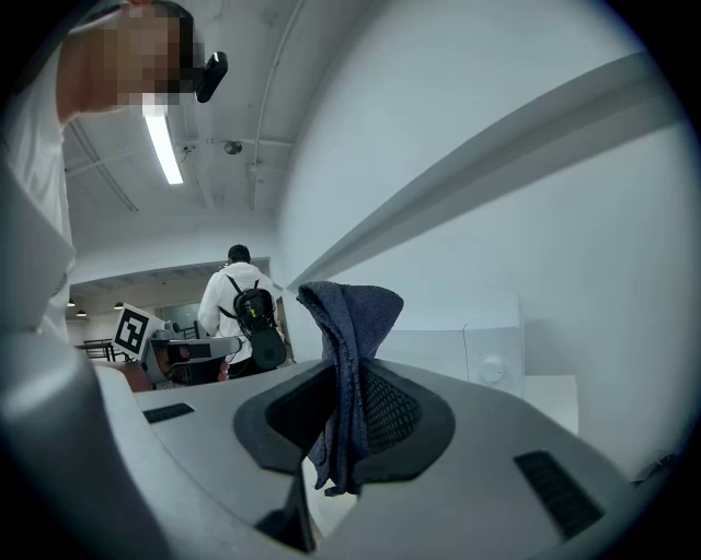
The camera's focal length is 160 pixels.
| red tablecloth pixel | no red tablecloth visible |
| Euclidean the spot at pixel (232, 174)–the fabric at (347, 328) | 10.7 feet |
